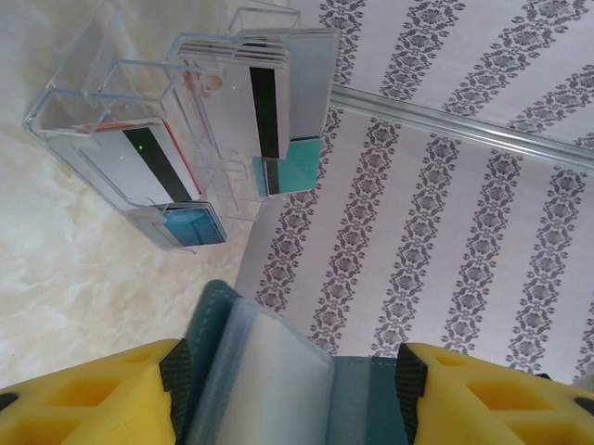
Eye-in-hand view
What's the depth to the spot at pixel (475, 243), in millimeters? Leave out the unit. 775
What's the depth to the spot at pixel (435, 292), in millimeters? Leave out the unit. 771
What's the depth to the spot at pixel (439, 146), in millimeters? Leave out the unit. 799
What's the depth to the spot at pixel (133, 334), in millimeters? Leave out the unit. 331
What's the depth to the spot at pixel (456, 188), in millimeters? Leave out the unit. 788
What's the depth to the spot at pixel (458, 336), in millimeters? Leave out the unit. 760
